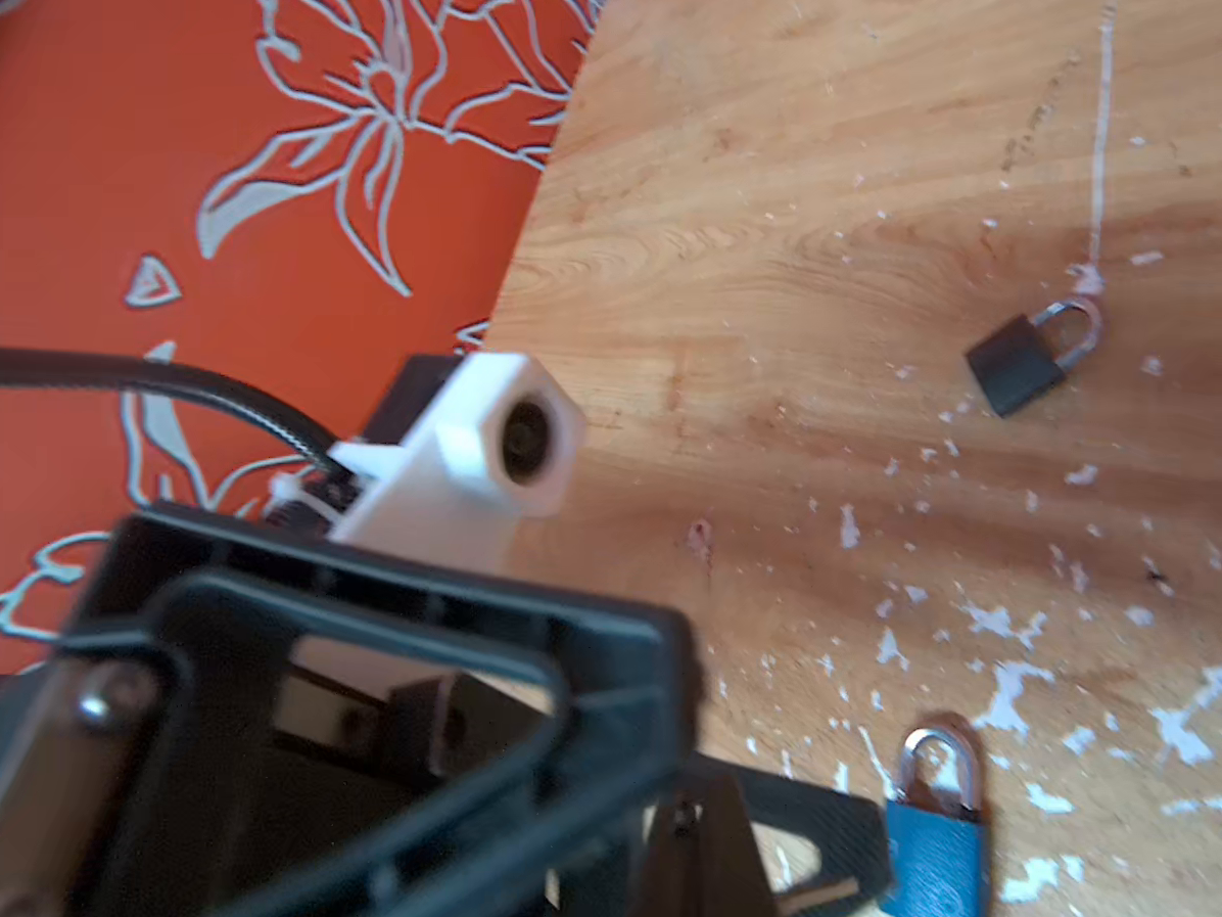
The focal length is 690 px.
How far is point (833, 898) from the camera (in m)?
0.134
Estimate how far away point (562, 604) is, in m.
0.074
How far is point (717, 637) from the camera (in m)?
0.358
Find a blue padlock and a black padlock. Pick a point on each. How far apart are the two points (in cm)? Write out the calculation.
Blue padlock: at (938, 843), depth ~ 24.1 cm
Black padlock: at (1013, 363), depth ~ 27.9 cm
Offset across the image ~ 16.6 cm
Depth offset = 27.9 - 24.1 = 3.8 cm
Total distance = sqrt(offset across the image**2 + depth offset**2) = sqrt(16.6**2 + 3.8**2) = 17.0 cm
